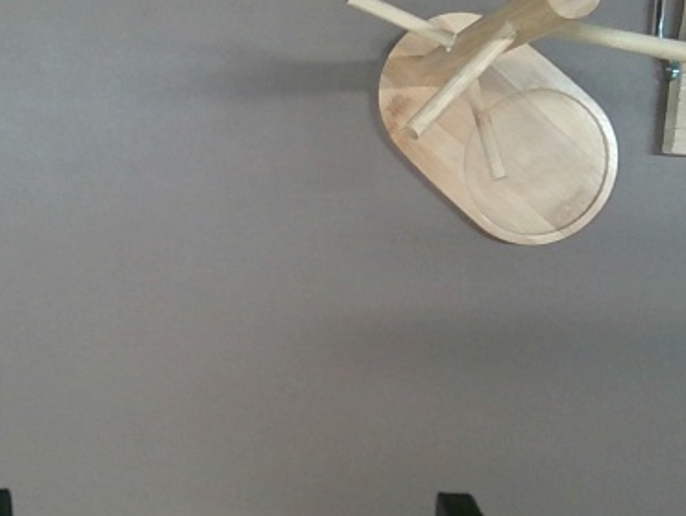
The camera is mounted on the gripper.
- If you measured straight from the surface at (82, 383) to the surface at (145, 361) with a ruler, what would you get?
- 6.0 centimetres.
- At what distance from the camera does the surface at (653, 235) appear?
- 64.2 centimetres.
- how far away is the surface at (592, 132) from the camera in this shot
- 61.5 centimetres.
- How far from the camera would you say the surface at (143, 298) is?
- 60.4 centimetres.
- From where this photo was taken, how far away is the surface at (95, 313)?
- 60.2 centimetres.
